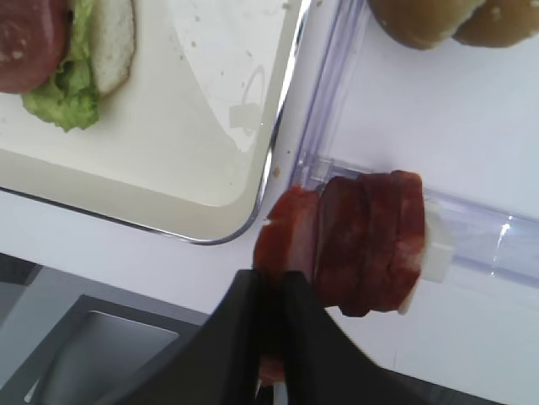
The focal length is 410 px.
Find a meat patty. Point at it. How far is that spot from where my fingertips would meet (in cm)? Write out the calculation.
Where the fingertips would meet: at (271, 303), depth: about 11.9 cm
Meat patty: at (343, 236), depth: about 16.1 cm
Forward = object depth - fingertip depth = 16.1 - 11.9 = 4.2 cm
Right of the fingertips: about 2.8 cm
Down from the fingertips: about -1.5 cm
Total distance = sqrt(forward^2 + right^2 + down^2) = sqrt(4.2^2 + 2.8^2 + (-1.5)^2) = 5.3 cm
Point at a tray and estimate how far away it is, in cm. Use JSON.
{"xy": [174, 158], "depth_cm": 21.5}
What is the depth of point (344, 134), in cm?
20.0
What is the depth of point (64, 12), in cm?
17.1
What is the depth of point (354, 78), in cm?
19.0
